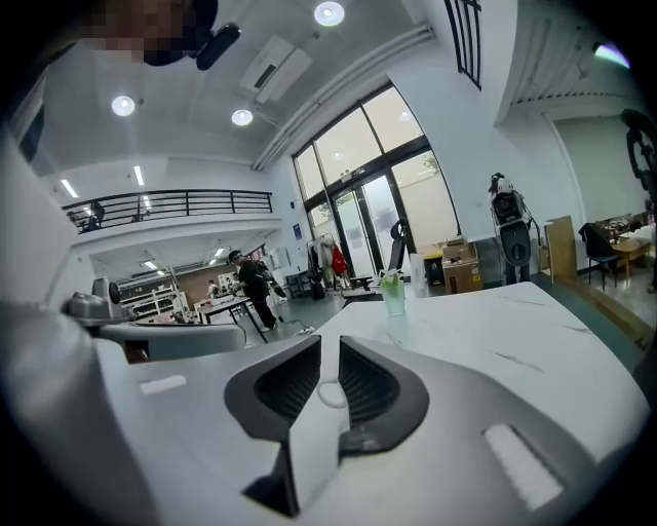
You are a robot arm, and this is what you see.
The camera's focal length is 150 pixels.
In this picture, how far from the camera is the surface at 448,242? Roughly is fine.
About 2.1 meters.
In this picture, how far from the camera is the surface at 305,126? Roughly is fine.
About 3.5 meters.
In this picture, how far from the camera is the surface at 276,224? Roughly is fine.
About 5.0 meters.
In this picture, how far from the camera is the surface at 311,146? Roughly is fine.
About 4.0 meters.
In this picture, how far from the camera is the surface at 276,249? Roughly is fine.
About 4.9 meters.
In this picture, how far from the camera is the surface at 381,233? Roughly is fine.
About 3.3 meters.
is the camera less than 13 meters away from the surface at 207,274
Answer yes or no.
Yes.
